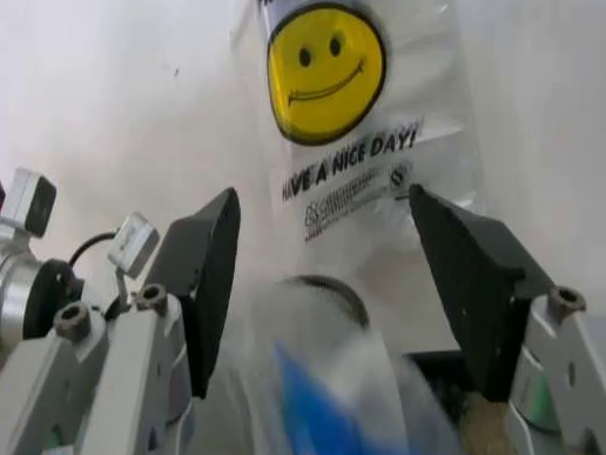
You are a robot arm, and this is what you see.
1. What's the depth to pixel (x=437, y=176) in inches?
~17.9 in
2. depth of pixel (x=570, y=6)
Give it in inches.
~15.1 in
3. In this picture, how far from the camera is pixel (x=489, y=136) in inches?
~17.5 in
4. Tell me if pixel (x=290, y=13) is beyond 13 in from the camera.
yes
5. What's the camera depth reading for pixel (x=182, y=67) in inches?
~21.7 in
